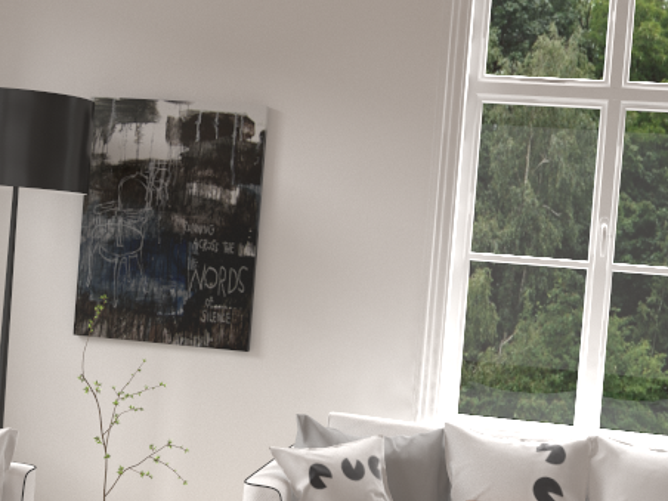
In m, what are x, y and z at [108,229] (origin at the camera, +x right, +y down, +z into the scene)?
(-0.85, -0.08, 4.90)

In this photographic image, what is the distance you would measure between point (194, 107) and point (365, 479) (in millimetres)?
1671

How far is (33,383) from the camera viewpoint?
497 cm

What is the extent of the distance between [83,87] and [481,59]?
4.92ft

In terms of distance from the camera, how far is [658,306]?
4.84 meters

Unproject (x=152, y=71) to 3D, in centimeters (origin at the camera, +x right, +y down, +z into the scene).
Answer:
(-68, -67, 492)

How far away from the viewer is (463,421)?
16.1 feet

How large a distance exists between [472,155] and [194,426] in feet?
4.74

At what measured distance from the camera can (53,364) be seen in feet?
16.3

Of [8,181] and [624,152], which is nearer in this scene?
[8,181]

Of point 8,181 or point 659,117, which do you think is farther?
point 659,117

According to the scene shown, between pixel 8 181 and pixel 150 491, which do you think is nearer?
pixel 8 181

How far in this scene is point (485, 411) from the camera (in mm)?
4924

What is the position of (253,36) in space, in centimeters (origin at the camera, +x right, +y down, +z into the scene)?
(-30, -79, 486)

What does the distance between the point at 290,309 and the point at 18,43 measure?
4.84ft

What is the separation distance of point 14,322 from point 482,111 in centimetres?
195

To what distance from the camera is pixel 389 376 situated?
4.77 meters

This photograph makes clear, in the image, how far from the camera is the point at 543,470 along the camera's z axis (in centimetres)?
399

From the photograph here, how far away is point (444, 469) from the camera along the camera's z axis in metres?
4.14

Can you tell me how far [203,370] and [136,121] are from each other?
3.16 feet

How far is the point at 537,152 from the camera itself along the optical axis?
491 cm
